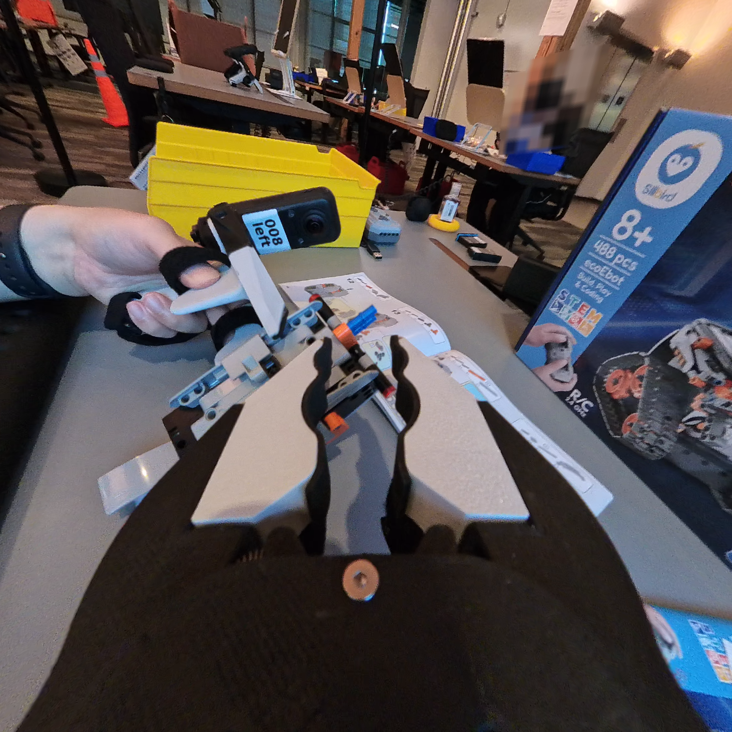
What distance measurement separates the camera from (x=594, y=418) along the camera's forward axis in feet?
0.931

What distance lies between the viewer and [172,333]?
23.8 centimetres

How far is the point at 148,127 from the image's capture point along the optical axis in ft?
5.137

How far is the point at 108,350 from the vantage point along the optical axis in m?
0.252

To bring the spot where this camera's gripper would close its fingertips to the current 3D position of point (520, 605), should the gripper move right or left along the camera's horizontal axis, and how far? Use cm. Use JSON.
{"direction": "right", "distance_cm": 2.5}

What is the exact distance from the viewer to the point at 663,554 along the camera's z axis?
21.1 centimetres

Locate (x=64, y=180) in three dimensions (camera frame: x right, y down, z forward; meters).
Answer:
(-1.997, -1.229, 2.035)

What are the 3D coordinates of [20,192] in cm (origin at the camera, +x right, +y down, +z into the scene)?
(-218.6, -109.7, 194.5)

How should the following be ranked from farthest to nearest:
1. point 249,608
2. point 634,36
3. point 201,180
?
point 634,36 → point 201,180 → point 249,608

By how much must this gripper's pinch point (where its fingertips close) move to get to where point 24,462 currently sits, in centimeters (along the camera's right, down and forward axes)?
(-19.7, 6.9, 2.6)

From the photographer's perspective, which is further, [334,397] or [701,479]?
[701,479]

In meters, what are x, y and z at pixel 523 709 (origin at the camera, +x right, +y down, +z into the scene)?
(0.020, 0.043, 0.038)

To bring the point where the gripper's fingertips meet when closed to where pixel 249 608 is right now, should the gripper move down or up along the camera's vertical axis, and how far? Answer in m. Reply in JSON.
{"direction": "down", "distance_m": 0.050}

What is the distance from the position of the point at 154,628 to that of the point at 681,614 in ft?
0.901

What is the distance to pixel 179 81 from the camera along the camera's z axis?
117.0cm

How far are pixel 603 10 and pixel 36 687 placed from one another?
23.084 feet

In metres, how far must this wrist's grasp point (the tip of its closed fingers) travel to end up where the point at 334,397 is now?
0.033

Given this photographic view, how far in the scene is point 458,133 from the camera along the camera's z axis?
7.861 feet

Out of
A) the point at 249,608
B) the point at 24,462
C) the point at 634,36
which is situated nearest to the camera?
the point at 249,608

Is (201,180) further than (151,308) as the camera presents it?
Yes

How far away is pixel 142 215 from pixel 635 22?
24.032ft

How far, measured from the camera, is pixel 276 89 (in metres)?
1.801

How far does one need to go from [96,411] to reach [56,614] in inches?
4.63

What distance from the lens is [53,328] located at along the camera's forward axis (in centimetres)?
23.7

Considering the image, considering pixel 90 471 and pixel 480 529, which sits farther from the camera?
pixel 90 471

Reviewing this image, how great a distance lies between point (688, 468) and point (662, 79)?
311.59 inches

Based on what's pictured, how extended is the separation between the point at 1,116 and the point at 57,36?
2285mm
